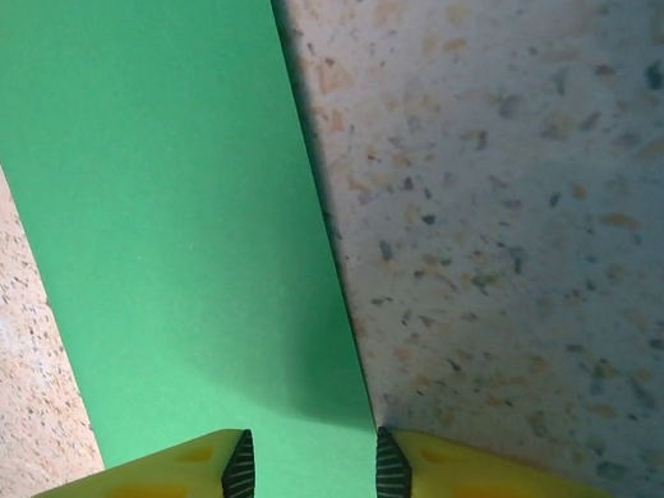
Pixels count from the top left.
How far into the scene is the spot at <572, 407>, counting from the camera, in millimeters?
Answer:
I'd estimate 71mm.
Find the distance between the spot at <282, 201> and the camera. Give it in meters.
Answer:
About 0.085m.
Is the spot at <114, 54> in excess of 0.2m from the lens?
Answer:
Nope
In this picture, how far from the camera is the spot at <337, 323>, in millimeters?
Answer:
88mm from the camera.
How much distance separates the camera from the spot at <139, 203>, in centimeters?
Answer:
Approximately 10.6cm.
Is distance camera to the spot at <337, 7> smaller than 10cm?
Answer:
Yep
